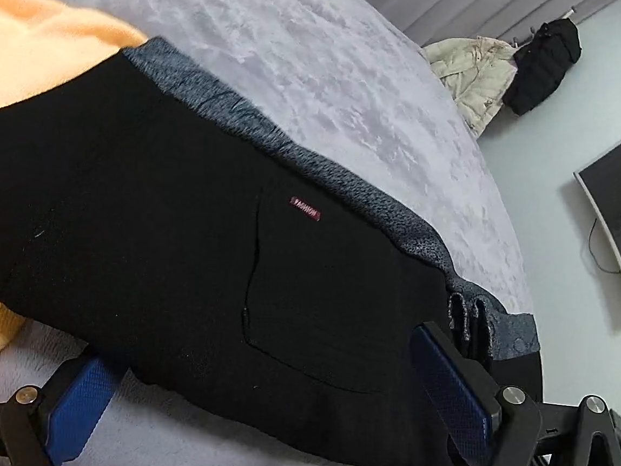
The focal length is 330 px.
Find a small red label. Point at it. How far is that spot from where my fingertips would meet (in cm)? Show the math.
Where the fingertips would meet: pixel (270, 314), depth ≈ 13.1 cm
Small red label: pixel (305, 210), depth ≈ 20.0 cm
Forward = object depth - fingertip depth = 20.0 - 13.1 = 6.9 cm
Right of the fingertips ≈ 2.1 cm
Down from the fingertips ≈ -4.5 cm
Distance = √(forward² + right² + down²) = √(6.9² + 2.1² + (-4.5)²) = 8.5 cm
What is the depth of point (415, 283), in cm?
24.4
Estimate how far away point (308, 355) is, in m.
0.152
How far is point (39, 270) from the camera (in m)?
0.096
